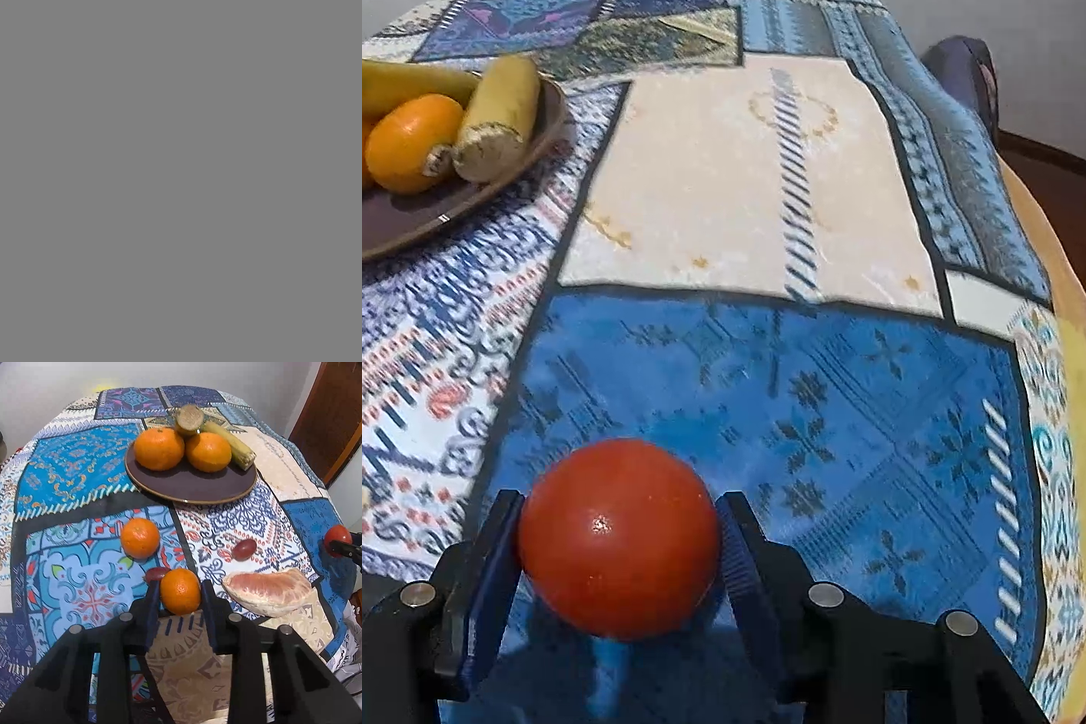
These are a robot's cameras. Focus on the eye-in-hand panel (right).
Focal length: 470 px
The distance from the camera to the red tomato at (x=620, y=537) comes out to 9.2 cm.
Measured in 3D, the distance from the spot at (x=621, y=170) to the red tomato at (x=620, y=537) is 19.8 cm.
From the lens, the spot at (x=621, y=170) is about 23.1 cm away.
